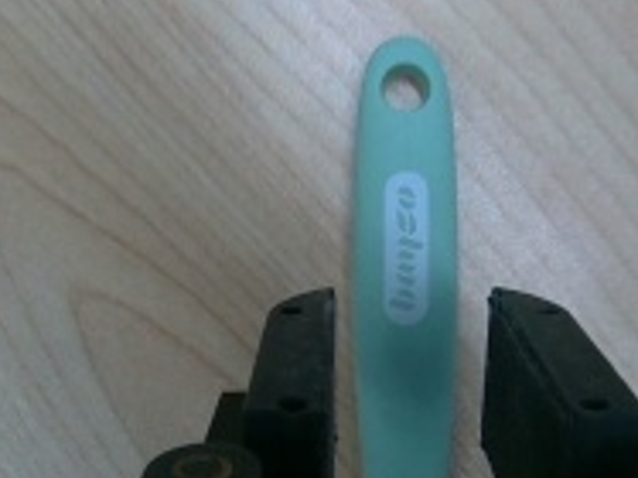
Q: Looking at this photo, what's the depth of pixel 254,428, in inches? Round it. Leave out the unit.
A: 3
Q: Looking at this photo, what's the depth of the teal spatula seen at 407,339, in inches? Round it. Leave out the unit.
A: 4
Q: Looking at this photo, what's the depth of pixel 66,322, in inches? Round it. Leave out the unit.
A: 5
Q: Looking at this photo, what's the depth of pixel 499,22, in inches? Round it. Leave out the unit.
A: 5
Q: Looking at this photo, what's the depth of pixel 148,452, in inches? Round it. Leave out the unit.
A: 5
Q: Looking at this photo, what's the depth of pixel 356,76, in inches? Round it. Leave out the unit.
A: 5
